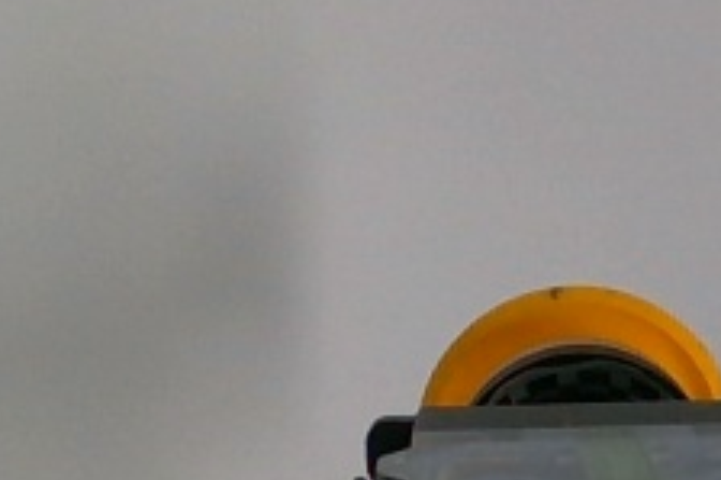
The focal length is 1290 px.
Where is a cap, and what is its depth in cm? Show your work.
Position in the image: (580, 346)
Endpoints: (447, 348), (704, 341)
Apparent span = √((704 - 447)² + (348 - 341)²) = 257 px
Physical span ≈ 2.7 cm
Depth = focal length · physical span / apparent span = 1290 · 2.7 / 257 = 13.6 cm
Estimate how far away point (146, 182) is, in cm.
23.4
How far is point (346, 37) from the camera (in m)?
0.27
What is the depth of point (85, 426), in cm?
21.7
